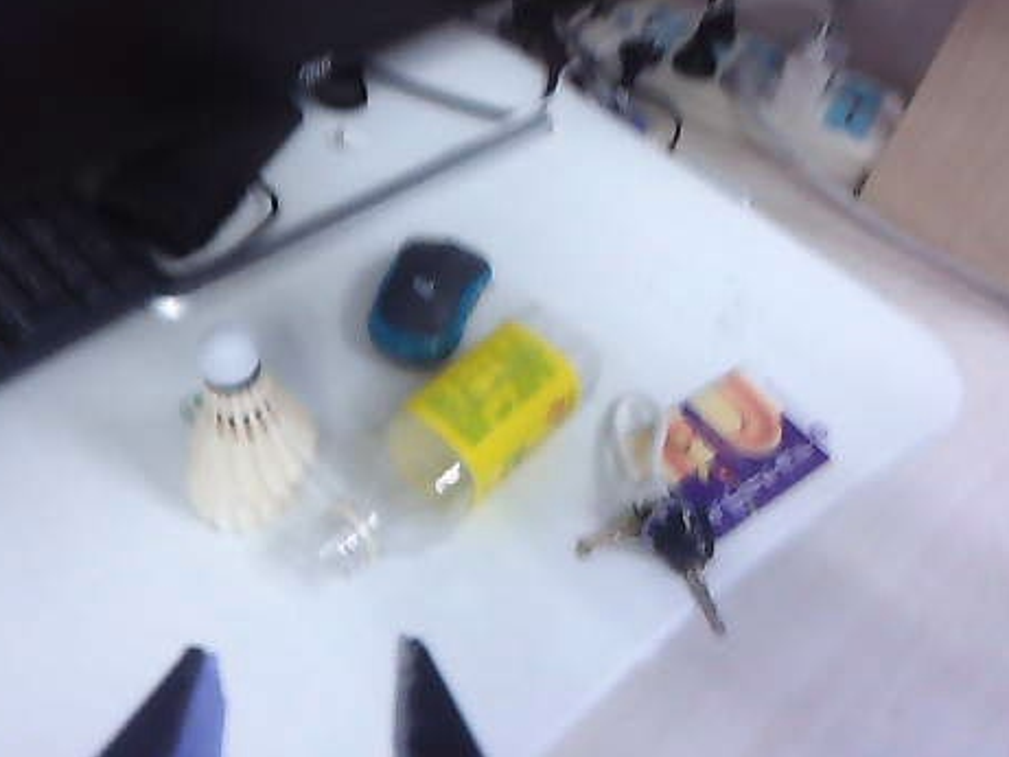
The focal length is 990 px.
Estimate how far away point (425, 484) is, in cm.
47.1
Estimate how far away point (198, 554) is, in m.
0.481
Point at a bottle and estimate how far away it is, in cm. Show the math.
Position in the image: (480, 418)
Edge pixels: (406, 402), (490, 491)
Size in the image = sqrt((490 - 406)^2 + (491 - 402)^2) = 122 px
Physical size ≈ 5.9 cm
Depth = focal length * physical size / size in the image = 990 * 5.9 / 122 = 47.9 cm
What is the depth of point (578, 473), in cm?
52.6
